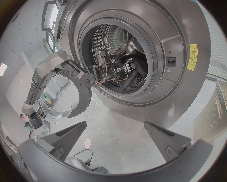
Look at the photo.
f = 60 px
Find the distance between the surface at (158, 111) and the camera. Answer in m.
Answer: Around 0.229 m
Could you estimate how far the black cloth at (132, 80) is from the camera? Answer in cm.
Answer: Around 28.0 cm
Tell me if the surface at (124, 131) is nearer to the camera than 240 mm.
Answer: No
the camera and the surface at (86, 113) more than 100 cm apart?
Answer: No
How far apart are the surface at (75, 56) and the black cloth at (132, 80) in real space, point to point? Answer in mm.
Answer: Around 331 mm
